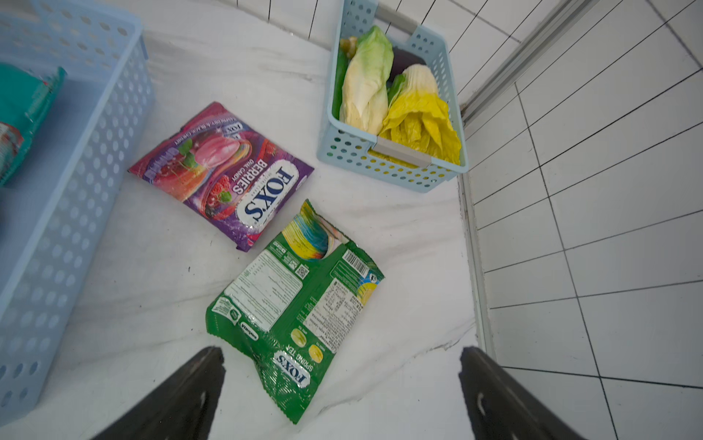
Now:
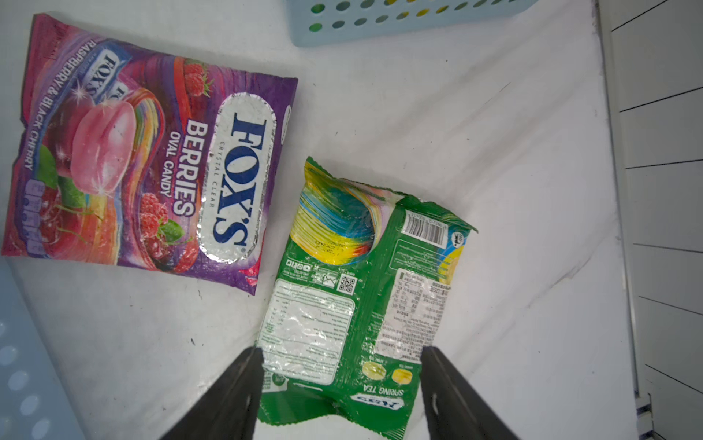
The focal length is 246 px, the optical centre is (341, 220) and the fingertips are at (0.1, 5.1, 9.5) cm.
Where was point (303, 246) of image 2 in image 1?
[286, 238]
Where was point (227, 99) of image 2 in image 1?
[280, 160]
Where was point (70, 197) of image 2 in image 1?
[188, 161]
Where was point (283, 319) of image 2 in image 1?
[257, 272]
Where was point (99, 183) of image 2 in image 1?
[206, 162]
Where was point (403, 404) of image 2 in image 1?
[309, 382]
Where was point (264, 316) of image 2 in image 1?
[247, 266]
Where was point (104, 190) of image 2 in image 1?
[206, 165]
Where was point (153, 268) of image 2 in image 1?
[202, 210]
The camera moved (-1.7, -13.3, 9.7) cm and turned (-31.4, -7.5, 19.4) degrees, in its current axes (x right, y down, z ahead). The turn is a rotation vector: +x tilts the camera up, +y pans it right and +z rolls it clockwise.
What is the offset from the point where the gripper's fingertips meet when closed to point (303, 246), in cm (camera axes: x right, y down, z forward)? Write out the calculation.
In image 1: (286, 238)
Lens distortion: small
Corrected for the turn = (286, 238) rotated by (31.4, 7.5, -19.4) degrees = (301, 112)
Shift in y = 112 - 246 = -134 px
Pixels from centre = 112 - 220 = -108 px
Depth = (focal length * move down - pixels from centre * move ahead) / shift = (246 * (-13.3) - (-108) * 9.7) / (-134) = (-3271.8 - (-1047.6)) / (-134) = -2224.2 / (-134) = 16.6 cm
Right of the camera ~ -2.6 cm
Down from the camera ~ 1.6 cm
From the fingertips = (right, down, depth) - fingertips = (-2.6, 1.6, 16.6) - (0.1, 5.1, 9.5) = (-2.7, -3.5, 7.1) cm
Between the fingers? no
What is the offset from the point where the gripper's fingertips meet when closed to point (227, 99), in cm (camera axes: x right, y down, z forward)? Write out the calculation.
In image 1: (280, 160)
Lens distortion: small
Corrected for the turn = (280, 160) rotated by (31.4, 7.5, -19.4) degrees = (251, 13)
Shift in y = 13 - 99 = -86 px
Pixels from centre = 13 - 220 = -207 px
Depth = (focal length * move down - pixels from centre * move ahead) / shift = (246 * (-13.3) - (-207) * 9.7) / (-86) = (-3271.8 - (-2007.9)) / (-86) = -1263.9 / (-86) = 14.7 cm
Right of the camera ~ -6.8 cm
Down from the camera ~ -6.7 cm
From the fingertips = (right, down, depth) - fingertips = (-6.8, -6.7, 14.7) - (0.1, 5.1, 9.5) = (-6.9, -11.8, 5.2) cm
Between the fingers? no
